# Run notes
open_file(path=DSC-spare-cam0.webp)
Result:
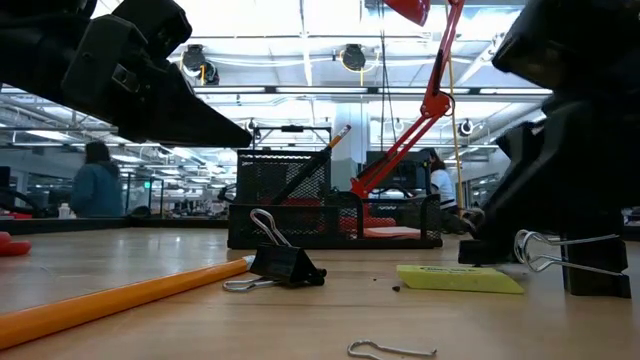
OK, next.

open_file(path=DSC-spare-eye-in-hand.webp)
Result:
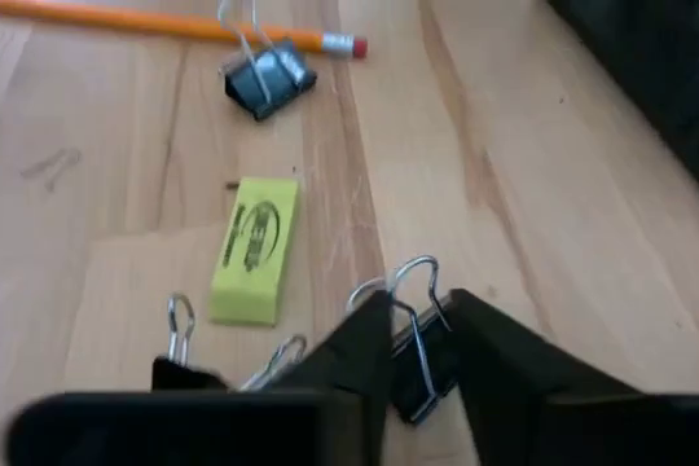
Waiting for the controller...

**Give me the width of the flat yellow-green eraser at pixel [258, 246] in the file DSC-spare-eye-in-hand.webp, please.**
2.0 centimetres

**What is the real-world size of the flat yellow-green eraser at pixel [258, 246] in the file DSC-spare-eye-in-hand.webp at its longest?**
4.9 centimetres

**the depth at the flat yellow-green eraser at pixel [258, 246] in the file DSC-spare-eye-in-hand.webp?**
13.0 centimetres

